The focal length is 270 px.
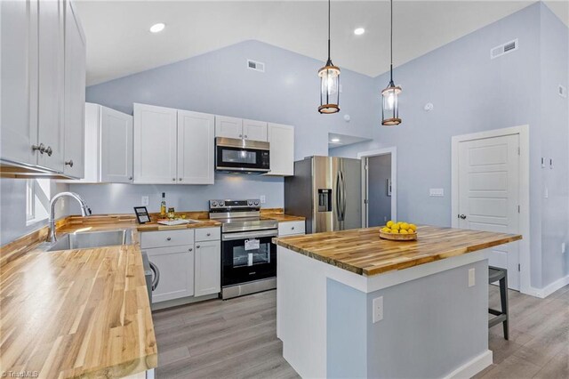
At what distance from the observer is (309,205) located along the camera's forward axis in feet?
13.2

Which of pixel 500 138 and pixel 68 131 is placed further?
pixel 500 138

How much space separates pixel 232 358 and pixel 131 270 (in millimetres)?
1304

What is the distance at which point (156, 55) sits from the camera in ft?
10.7

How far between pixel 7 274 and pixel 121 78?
9.30 ft

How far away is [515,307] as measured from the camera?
313 cm

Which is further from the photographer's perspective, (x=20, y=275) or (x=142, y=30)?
(x=142, y=30)

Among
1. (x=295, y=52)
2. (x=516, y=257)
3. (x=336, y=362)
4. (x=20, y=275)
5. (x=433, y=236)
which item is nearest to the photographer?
(x=20, y=275)

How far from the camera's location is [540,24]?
133 inches

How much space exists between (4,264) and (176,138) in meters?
2.21

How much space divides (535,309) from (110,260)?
13.8 ft

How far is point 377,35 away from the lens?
413cm

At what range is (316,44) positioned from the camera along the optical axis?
173 inches

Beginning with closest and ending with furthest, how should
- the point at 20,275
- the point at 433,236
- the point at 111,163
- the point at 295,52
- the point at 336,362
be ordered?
the point at 20,275
the point at 336,362
the point at 433,236
the point at 111,163
the point at 295,52

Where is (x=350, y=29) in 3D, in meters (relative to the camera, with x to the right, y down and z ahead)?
(0.96, -2.32, 3.98)

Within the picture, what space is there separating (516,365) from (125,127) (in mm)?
4242

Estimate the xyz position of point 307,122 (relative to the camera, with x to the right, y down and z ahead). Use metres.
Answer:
(0.40, -1.18, 4.82)

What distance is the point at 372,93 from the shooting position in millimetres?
5621

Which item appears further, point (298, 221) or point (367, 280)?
point (298, 221)

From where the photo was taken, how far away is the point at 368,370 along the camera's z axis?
1.47 meters

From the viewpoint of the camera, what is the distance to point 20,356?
26.8 inches

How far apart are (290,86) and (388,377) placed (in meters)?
4.22

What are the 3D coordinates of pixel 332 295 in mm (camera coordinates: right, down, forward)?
(297, 652, 1678)
